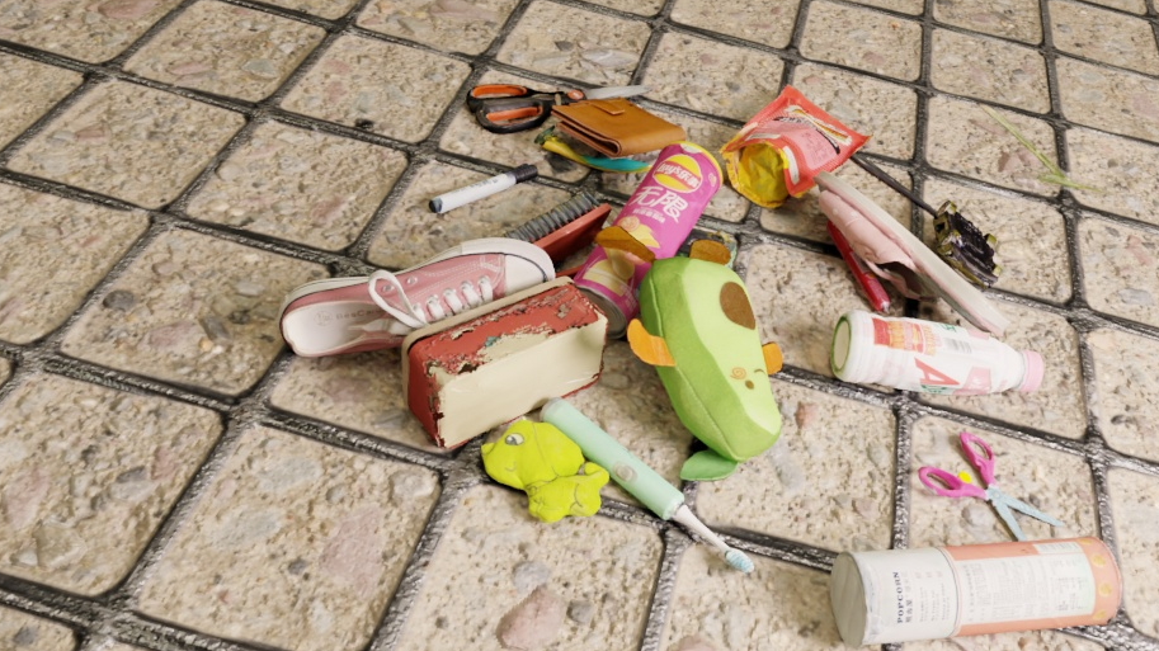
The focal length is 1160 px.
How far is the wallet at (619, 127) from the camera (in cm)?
131.8
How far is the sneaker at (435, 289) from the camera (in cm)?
100.3
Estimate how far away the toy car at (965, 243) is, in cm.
122.4
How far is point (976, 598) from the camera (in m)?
0.862
